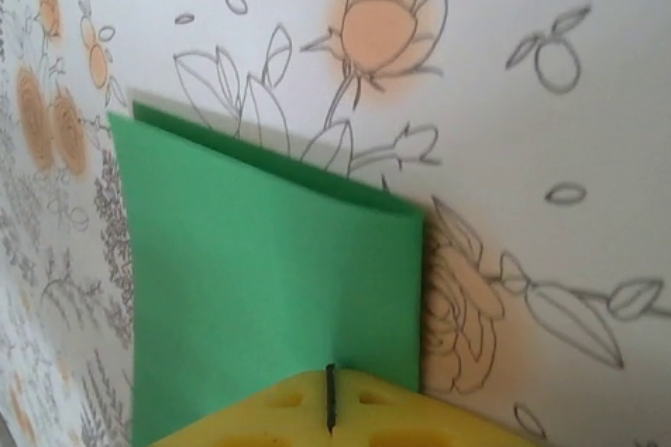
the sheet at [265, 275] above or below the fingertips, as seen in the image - above
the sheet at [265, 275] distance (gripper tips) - 2.4 cm
